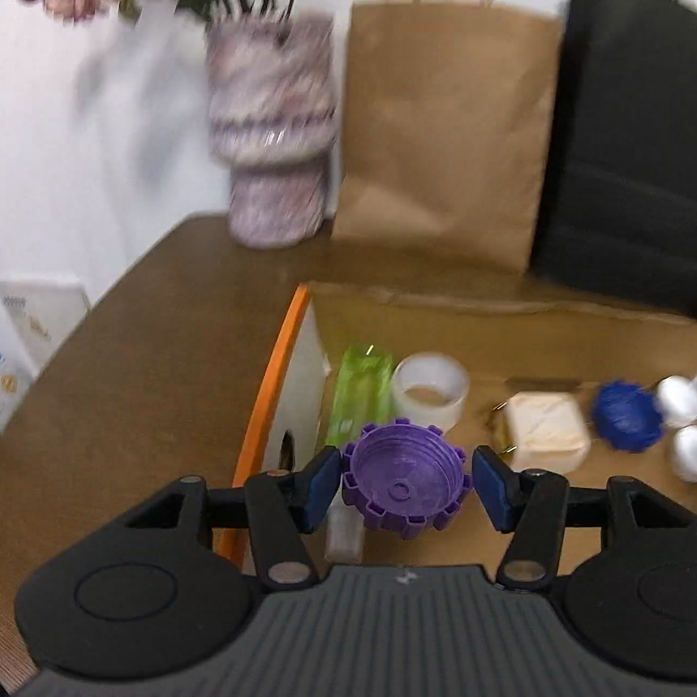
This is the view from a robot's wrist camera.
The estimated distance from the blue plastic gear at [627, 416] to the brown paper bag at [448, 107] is 12 inches.
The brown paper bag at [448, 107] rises 10 inches from the work surface.
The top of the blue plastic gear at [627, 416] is 1 inch above the work surface.
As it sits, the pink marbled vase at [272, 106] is 9 inches tall.
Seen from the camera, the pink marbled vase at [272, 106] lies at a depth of 11 inches.
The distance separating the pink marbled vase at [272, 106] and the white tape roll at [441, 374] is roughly 11 inches.
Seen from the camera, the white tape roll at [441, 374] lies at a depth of 10 inches.
